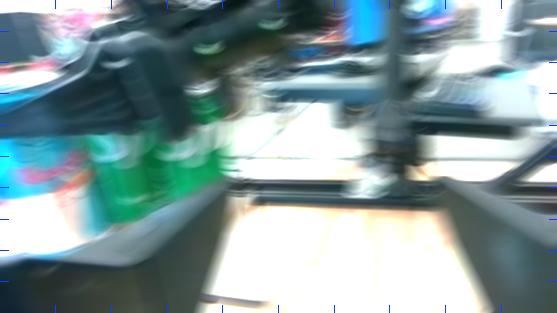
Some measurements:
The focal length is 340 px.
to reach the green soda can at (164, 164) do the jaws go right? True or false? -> False
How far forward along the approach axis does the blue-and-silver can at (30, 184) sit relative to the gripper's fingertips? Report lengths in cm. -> Approximately 9.3 cm
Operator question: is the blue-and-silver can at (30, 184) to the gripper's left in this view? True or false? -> True
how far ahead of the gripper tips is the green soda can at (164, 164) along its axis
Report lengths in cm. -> Approximately 15.8 cm
